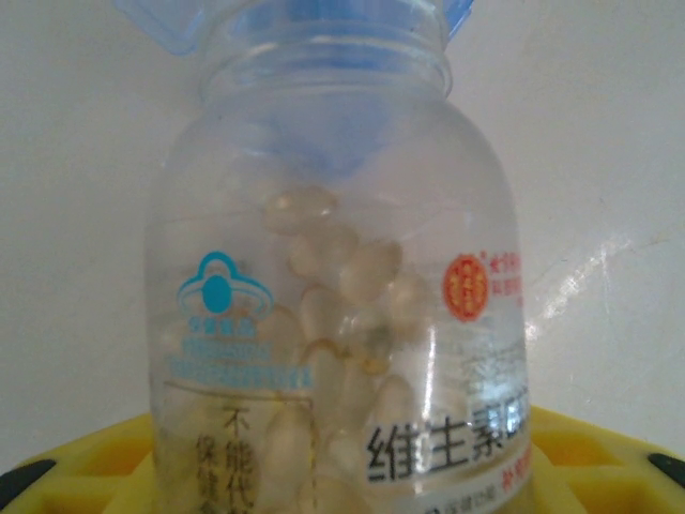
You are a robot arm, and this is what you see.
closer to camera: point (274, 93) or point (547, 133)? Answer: Point (274, 93).
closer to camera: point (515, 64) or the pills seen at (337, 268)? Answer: The pills seen at (337, 268).
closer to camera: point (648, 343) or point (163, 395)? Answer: Point (163, 395).
